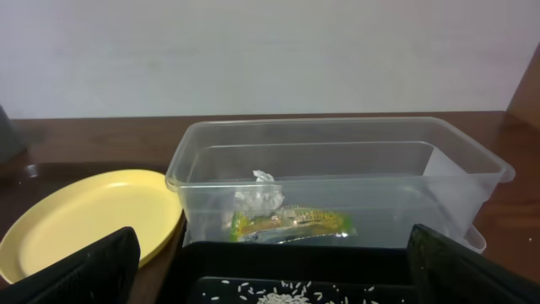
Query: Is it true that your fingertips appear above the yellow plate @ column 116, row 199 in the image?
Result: No.
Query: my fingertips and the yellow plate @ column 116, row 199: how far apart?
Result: 34.1 centimetres.
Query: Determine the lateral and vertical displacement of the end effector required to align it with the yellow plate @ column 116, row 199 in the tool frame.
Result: 20.5 centimetres to the left; 14.1 centimetres down.
